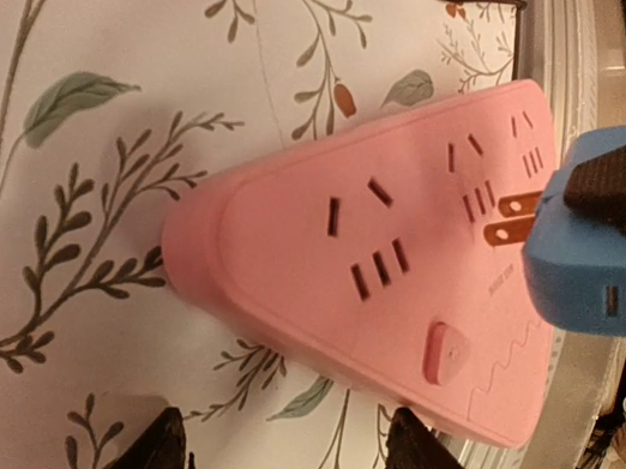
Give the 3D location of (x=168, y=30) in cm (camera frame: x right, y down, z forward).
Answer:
(-3.3, -4.7, 8.3)

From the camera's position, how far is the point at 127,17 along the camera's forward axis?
0.076 metres

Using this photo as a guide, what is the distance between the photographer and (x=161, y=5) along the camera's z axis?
80 mm

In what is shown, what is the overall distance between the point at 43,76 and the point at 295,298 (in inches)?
2.69

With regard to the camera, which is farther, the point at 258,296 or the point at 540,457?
the point at 540,457

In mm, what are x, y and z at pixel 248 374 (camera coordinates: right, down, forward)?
(-17, 38, 107)

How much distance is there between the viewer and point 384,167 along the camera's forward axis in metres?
0.084

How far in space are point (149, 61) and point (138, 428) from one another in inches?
3.49

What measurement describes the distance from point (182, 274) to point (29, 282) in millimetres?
34

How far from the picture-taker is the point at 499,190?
0.110 m

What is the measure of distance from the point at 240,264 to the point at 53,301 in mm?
45

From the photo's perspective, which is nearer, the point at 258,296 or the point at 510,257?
the point at 258,296

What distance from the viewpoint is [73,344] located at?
0.254 ft

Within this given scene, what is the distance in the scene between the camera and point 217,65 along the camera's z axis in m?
0.091

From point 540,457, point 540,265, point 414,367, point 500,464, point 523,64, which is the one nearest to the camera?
point 540,265

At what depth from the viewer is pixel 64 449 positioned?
0.076 meters

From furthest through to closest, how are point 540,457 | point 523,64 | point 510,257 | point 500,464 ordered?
point 540,457
point 500,464
point 523,64
point 510,257

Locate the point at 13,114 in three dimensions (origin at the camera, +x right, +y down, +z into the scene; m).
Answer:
(-0.060, -0.024, 0.065)

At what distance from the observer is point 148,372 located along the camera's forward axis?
0.089 metres

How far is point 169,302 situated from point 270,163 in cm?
4.4

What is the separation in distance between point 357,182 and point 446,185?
0.029m

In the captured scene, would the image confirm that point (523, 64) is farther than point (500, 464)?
No

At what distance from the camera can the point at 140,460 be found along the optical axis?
68 millimetres
